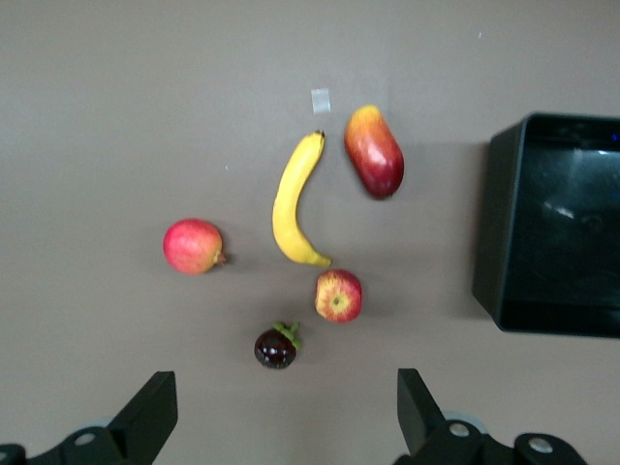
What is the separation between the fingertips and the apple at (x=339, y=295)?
13.6 inches

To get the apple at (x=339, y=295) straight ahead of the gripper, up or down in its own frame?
down

